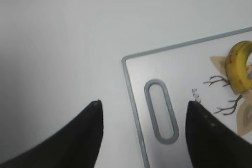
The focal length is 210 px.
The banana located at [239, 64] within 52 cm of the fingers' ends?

Yes.

